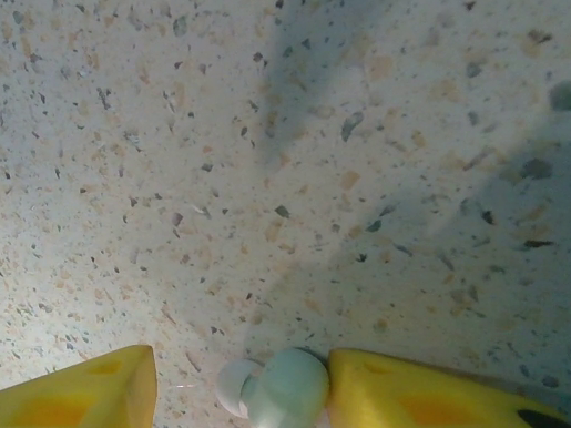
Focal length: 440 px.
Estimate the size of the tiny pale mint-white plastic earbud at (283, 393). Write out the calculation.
Actual size: about 2.2 cm
Opposite edges: (241, 359), (316, 420)
Size in the image = sqrt((316 - 241)^2 + (420 - 359)^2) = 97 px
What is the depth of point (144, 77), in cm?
8.8
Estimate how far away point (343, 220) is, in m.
0.08
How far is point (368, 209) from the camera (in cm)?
7.5
